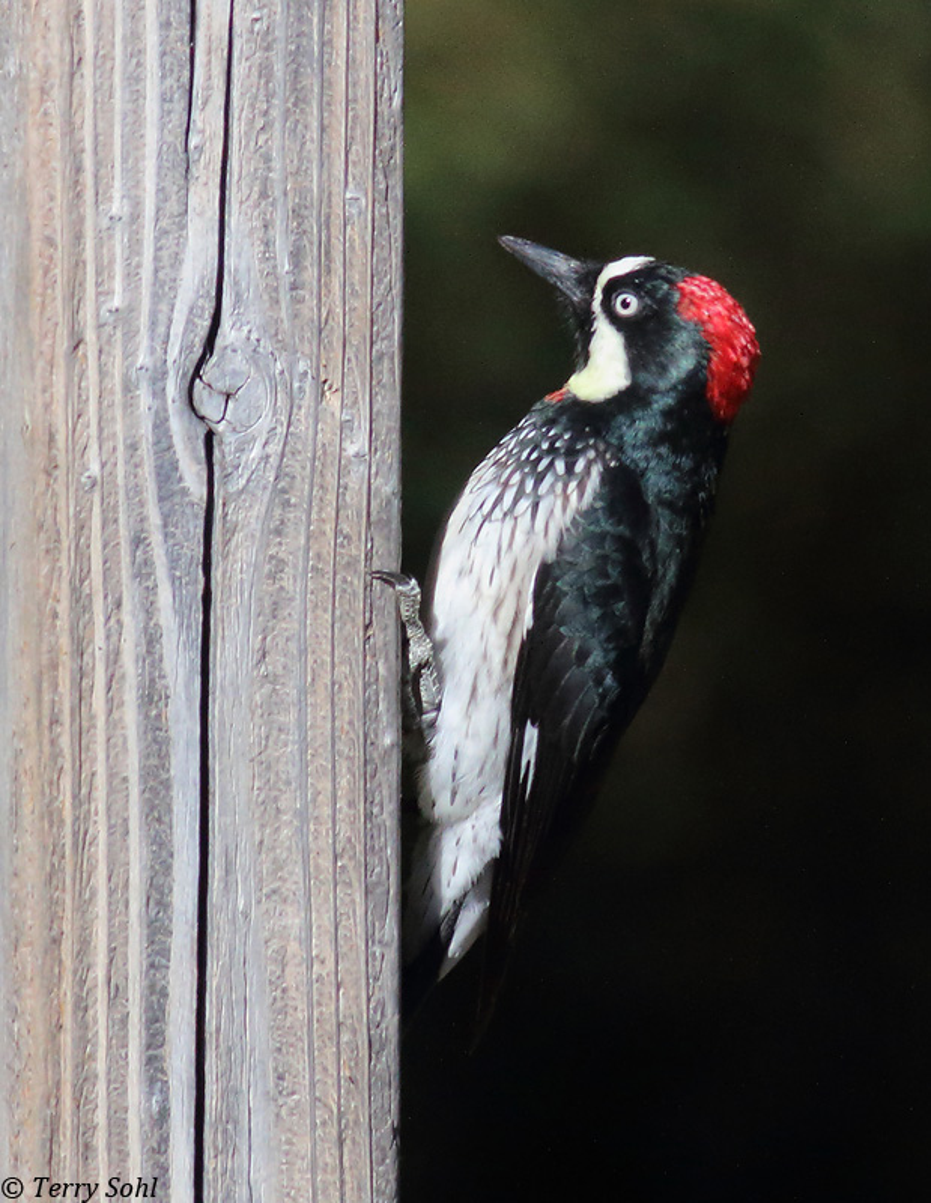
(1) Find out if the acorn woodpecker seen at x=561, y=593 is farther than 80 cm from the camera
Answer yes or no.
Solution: No
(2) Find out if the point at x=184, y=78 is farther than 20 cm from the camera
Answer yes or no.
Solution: Yes
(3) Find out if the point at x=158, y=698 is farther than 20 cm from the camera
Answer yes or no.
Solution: Yes
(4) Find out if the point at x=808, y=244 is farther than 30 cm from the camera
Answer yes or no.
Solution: Yes
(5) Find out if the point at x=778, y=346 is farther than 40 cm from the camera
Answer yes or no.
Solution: Yes
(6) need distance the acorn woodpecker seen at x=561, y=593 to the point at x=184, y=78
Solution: Around 0.193 m
